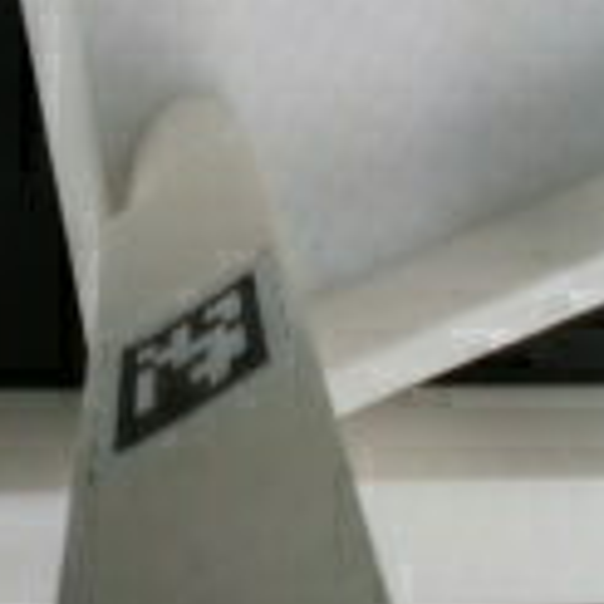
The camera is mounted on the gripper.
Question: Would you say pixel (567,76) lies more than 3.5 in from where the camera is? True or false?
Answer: True

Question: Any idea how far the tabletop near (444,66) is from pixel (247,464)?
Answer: 4.6 in

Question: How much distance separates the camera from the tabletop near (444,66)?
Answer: 7.4 in

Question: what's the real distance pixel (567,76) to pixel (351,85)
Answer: 2.1 in

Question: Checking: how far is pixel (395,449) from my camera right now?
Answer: 7.3 in

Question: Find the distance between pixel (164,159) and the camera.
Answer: 6.6 in

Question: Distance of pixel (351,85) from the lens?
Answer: 7.3 in

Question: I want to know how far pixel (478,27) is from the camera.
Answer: 7.4 in

